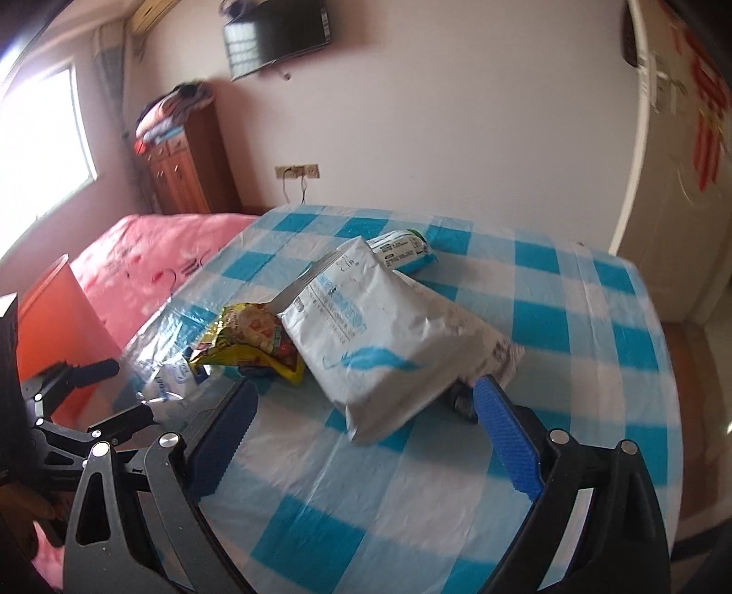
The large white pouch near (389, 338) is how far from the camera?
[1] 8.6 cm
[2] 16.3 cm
2
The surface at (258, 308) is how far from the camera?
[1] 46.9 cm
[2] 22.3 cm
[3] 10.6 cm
2
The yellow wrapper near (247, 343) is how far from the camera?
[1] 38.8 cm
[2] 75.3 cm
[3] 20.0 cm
3
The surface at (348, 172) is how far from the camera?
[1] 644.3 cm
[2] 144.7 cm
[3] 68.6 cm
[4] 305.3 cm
2
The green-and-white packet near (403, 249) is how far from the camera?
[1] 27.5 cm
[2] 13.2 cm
1
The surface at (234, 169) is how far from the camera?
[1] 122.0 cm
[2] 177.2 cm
2
